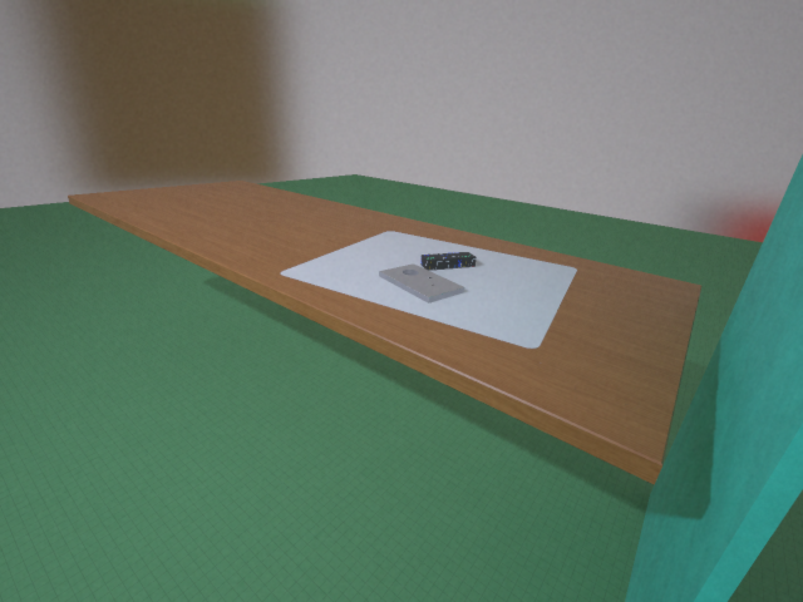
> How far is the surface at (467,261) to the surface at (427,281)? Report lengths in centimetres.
15.6 cm.
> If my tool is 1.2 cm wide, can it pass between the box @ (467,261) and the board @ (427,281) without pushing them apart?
Yes.
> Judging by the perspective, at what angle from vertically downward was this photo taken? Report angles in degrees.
65°.
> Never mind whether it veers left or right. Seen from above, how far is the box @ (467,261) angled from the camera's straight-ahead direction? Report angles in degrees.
69°.
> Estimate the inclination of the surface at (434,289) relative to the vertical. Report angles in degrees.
88°.
